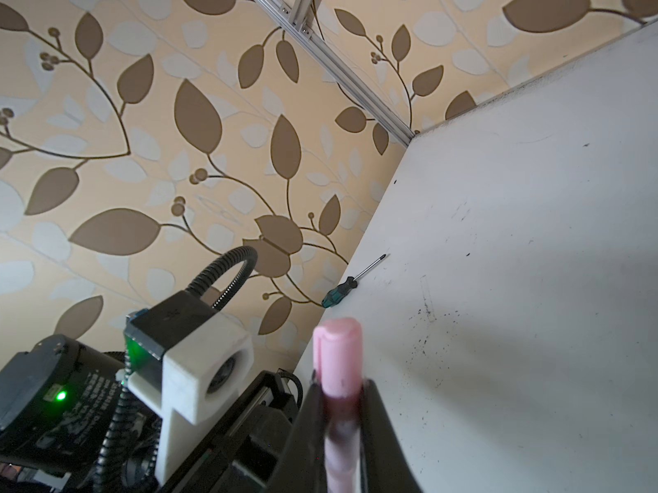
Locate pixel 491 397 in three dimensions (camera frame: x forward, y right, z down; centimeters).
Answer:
(28.5, 17.1, 14.8)

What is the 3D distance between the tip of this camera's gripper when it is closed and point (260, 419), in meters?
0.093

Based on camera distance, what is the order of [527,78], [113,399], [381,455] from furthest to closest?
[527,78] → [113,399] → [381,455]

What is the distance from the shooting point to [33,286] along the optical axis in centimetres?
56.7

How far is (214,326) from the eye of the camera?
0.129 metres

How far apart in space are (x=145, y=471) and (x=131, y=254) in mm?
560

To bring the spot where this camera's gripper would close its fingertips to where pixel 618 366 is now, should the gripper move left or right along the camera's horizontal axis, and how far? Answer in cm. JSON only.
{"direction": "right", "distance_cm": 23.2}

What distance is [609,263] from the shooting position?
0.251 metres

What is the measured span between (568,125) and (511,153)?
7.7cm

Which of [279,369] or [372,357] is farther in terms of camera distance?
[279,369]

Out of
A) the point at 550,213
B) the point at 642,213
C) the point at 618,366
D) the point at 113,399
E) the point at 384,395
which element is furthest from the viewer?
the point at 384,395

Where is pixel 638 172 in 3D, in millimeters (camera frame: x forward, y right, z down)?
(267, 319, -72)

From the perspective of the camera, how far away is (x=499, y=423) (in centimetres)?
26.7

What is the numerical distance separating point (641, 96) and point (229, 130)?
2.360 ft

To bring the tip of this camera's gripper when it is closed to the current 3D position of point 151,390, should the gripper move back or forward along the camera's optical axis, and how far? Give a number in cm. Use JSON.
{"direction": "forward", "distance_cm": 3.3}

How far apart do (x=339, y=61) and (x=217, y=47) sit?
30.4cm

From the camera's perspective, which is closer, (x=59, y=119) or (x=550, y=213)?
(x=550, y=213)

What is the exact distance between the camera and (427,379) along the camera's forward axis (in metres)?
0.359

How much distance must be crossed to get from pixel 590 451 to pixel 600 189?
24.6cm

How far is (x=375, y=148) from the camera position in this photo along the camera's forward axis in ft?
2.704

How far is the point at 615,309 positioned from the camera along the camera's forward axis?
0.762 feet

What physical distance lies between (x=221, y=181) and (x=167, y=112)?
0.175 m

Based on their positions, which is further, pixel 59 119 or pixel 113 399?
pixel 59 119

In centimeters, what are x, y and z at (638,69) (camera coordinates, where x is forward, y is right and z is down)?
(31.9, 38.6, -20.7)

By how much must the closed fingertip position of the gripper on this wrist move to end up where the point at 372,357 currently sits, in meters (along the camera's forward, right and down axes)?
(0.374, 0.072, 0.128)

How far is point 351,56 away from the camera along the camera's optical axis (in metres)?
0.704

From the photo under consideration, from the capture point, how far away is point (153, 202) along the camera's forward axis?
0.628 m
